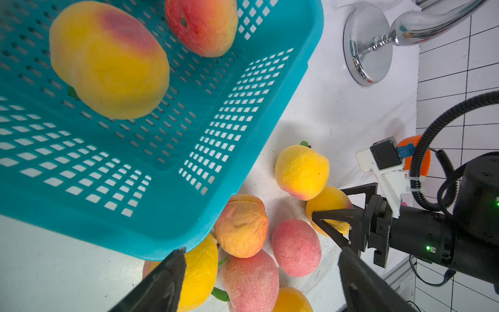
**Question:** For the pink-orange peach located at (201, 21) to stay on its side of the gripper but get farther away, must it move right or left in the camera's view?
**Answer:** Left

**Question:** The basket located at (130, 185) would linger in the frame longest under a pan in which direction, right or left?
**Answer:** Left

